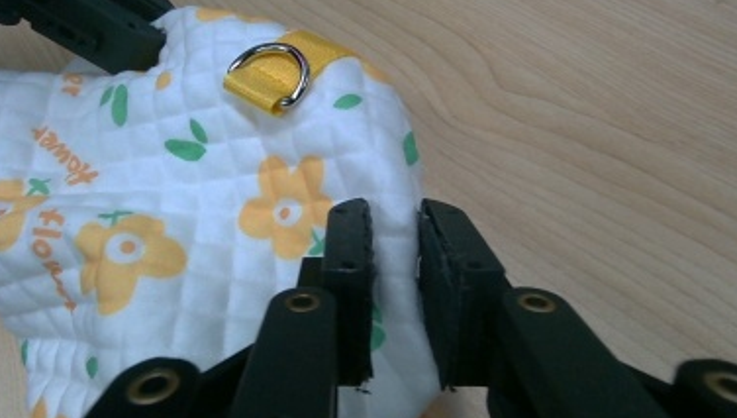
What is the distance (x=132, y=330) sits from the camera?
0.089 meters

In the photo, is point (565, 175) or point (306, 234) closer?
point (306, 234)

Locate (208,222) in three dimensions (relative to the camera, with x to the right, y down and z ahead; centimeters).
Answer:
(-4.3, 0.4, 11.3)

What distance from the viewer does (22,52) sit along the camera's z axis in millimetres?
239

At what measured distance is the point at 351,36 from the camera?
8.10 inches

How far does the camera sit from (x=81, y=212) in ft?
0.346

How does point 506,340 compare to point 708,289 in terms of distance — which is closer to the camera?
point 506,340

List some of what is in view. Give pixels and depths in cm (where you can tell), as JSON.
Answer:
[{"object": "metal D-ring", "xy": [271, 69]}, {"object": "cloth", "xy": [138, 216], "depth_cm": 10.5}]

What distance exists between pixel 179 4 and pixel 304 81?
17.6 centimetres

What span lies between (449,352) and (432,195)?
0.290ft

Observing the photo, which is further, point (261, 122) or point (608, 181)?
point (608, 181)

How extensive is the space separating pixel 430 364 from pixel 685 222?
0.108 meters

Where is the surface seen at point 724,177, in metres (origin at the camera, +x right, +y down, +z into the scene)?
(0.121, -0.011, 0.148)

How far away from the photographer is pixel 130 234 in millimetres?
101

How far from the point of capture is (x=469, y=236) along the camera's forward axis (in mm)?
84

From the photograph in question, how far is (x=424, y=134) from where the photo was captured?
172 mm

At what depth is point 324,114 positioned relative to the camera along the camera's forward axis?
0.111m

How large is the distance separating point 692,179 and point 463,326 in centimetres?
12.5
